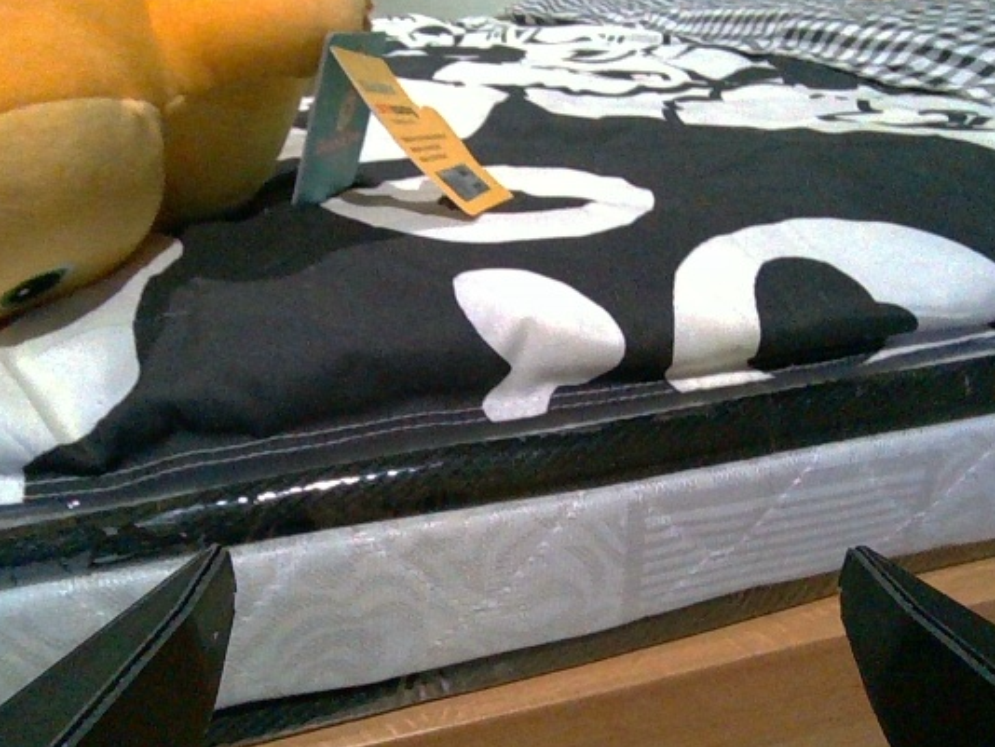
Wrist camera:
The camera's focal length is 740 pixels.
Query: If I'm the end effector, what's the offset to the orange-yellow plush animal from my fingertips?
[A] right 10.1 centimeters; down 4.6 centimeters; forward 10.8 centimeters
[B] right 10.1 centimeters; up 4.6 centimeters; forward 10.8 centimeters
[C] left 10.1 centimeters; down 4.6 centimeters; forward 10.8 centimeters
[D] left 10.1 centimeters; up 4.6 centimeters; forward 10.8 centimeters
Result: D
